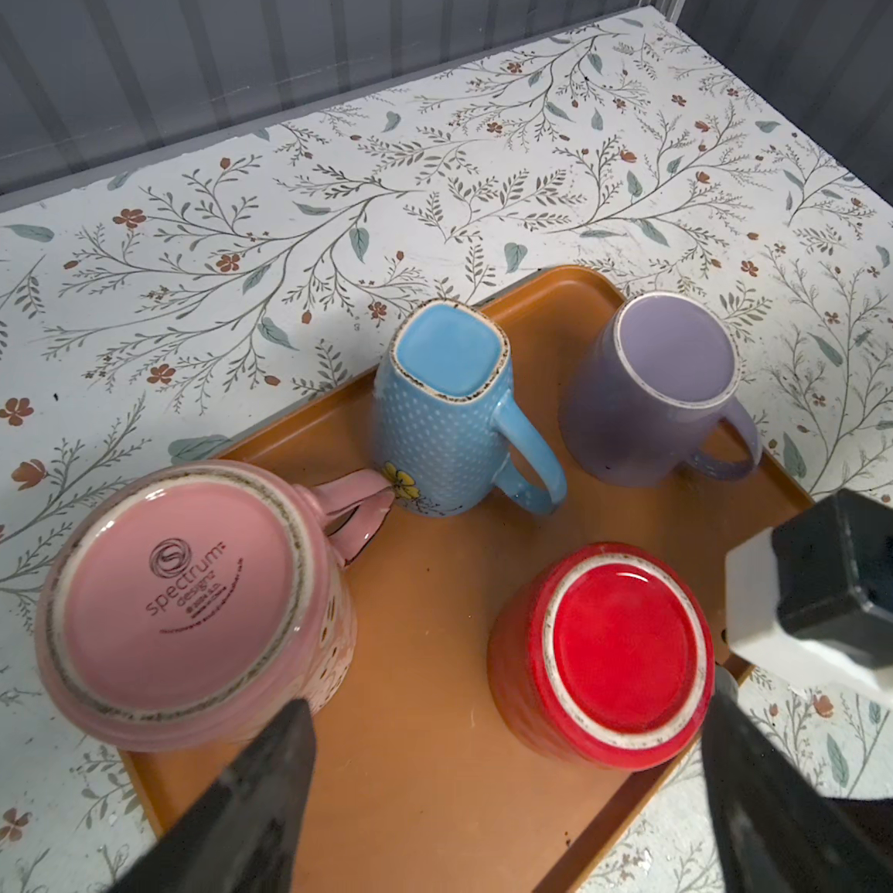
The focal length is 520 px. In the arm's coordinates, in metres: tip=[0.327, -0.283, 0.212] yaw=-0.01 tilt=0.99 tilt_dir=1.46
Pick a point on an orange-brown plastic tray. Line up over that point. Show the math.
Orange-brown plastic tray: pixel (437, 807)
Spot straight below the gripper: (445, 740)
Gap right in the image ≈ -0.003 m
Gap up in the image ≈ -0.027 m
Image right, in the arm's axes = (cos(yaw), sin(yaw)) = (cos(-0.01), sin(-0.01)) = (1.000, -0.010)
Image up, in the arm's axes = (-sin(yaw), cos(yaw)) = (0.010, 1.000)
Move = gap right · image right + gap up · image up = -0.003 · (1.000, -0.010) + (-0.027) · (0.010, 1.000) = (-0.003, -0.027) m
Goal = tip + move = (0.327, -0.283) + (-0.003, -0.027) = (0.324, -0.310) m
Length of the move = √((-0.003)² + (-0.027)²) = 0.027 m
Lined up before the move (within 0.02 m)? 0.027 ≥ 0.02, so no
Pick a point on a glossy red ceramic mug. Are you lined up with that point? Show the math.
Glossy red ceramic mug: pixel (601, 639)
Spot straight below the gripper: (445, 740)
Gap right in the image ≈ 0.057 m
Gap up in the image ≈ 0.032 m
Image right, in the arm's axes = (cos(yaw), sin(yaw)) = (cos(-0.01), sin(-0.01)) = (1.000, -0.010)
Image up, in the arm's axes = (-sin(yaw), cos(yaw)) = (0.010, 1.000)
Move = gap right · image right + gap up · image up = 0.057 · (1.000, -0.010) + 0.032 · (0.010, 1.000) = (0.057, 0.031) m
Goal = tip + move = (0.327, -0.283) + (0.057, 0.031) = (0.384, -0.252) m
Length of the move = √(0.057² + 0.031²) = 0.065 m
Lined up (within 0.02 m)? 0.065 ≥ 0.02, so no
